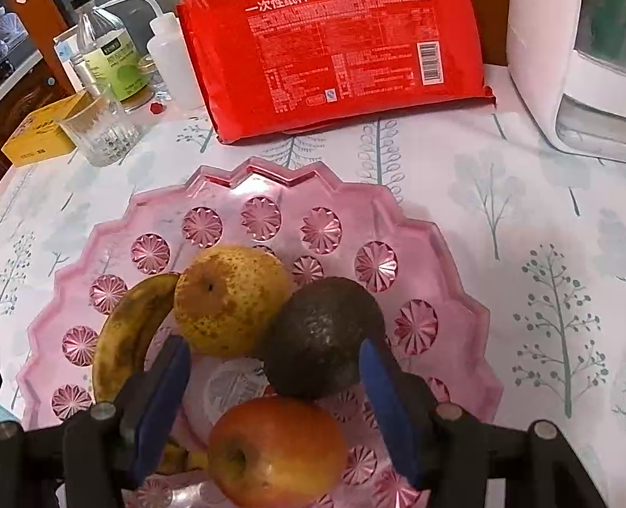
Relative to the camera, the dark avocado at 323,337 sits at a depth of 0.162 m.
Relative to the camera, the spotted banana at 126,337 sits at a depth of 0.194 m.
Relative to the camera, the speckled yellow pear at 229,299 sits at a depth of 0.179 m.
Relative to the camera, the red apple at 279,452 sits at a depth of 0.134 m.
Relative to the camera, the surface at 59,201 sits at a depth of 0.362 m.
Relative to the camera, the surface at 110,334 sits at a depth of 0.191 m.
